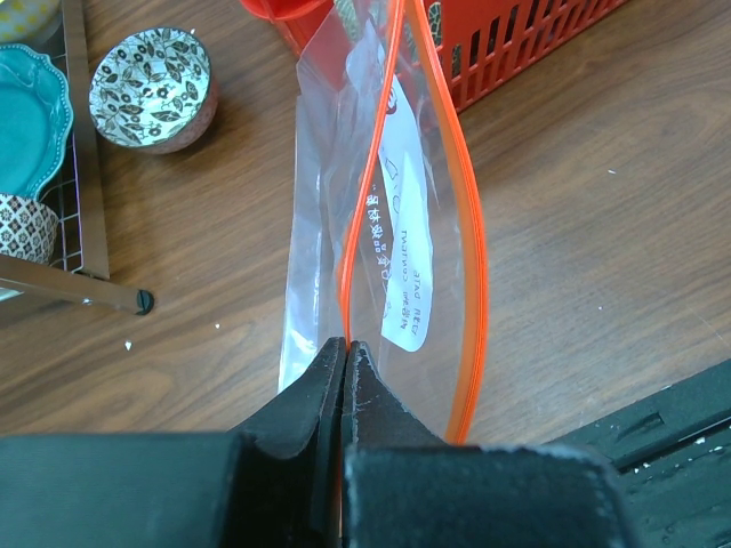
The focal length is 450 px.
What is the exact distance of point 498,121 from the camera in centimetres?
37.8

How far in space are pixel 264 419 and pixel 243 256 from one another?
32.8cm

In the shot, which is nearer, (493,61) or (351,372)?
(351,372)

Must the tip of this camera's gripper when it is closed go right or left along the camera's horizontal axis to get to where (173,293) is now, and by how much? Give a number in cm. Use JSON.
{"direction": "left", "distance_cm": 17.2}

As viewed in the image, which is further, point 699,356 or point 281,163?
point 281,163

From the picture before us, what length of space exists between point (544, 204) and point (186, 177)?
0.323 metres

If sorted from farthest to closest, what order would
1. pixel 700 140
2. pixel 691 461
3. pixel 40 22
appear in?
pixel 40 22 → pixel 700 140 → pixel 691 461

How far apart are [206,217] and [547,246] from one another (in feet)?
0.980

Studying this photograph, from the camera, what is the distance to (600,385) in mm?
324

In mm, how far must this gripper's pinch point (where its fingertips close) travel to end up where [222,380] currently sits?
264

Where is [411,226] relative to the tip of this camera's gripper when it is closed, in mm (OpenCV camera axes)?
(23, -43, 18)

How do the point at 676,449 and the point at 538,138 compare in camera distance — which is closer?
the point at 676,449

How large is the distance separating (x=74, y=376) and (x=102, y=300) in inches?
4.04

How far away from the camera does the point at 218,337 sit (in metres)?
0.383

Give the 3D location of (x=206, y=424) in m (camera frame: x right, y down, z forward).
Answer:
(-0.139, 0.122, 0.370)

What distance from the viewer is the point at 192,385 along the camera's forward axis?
1.242ft

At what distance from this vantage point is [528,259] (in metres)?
0.351

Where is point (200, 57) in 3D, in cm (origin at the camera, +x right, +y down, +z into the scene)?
(-15.3, -19.6, 39.2)

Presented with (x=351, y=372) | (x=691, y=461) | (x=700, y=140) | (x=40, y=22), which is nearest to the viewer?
(x=351, y=372)

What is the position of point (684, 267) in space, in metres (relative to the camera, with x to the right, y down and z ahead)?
(0.233, -0.008, 0.330)

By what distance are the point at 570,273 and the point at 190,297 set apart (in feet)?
1.052

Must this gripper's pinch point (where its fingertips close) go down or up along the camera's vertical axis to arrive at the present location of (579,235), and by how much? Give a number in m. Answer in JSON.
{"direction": "up", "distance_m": 0.057}

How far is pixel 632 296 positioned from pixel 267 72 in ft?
1.240

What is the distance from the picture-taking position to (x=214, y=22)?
0.453 meters

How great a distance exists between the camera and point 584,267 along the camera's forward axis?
0.342 m

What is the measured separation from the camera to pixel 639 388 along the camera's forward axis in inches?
12.57

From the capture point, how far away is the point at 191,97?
42.5 centimetres
